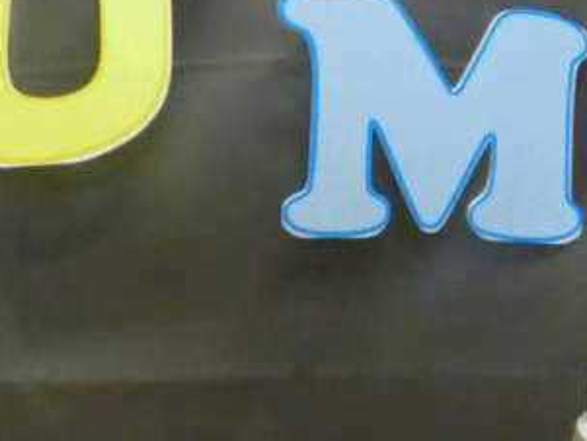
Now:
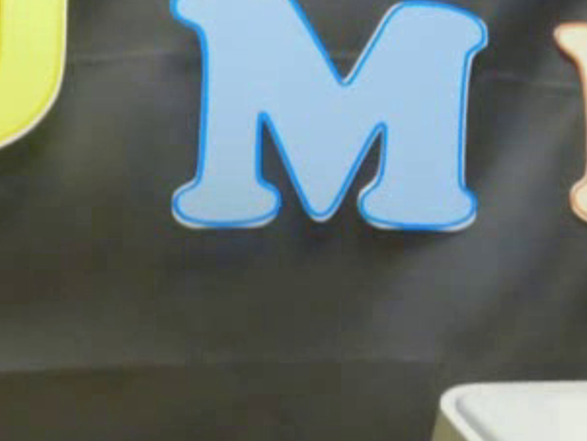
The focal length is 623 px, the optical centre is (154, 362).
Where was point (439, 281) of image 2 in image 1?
[546, 296]
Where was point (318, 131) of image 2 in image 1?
[429, 141]
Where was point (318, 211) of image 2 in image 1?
[428, 223]
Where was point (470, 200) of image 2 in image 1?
[577, 213]
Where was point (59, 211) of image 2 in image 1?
[167, 218]
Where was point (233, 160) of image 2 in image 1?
[344, 169]
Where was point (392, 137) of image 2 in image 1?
[501, 148]
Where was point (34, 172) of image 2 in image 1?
[136, 178]
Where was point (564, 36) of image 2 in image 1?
out of view
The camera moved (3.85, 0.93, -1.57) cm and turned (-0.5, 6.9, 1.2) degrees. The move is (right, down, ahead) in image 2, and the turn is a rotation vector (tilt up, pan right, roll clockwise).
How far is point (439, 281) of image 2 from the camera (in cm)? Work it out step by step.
Same point in image 1: (546, 296)
Lens distortion: too large to triangulate
Estimated depth ≈ 74.9 cm
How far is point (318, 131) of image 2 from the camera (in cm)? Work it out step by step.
Same point in image 1: (429, 141)
Lens distortion: too large to triangulate
Estimated depth ≈ 69.1 cm
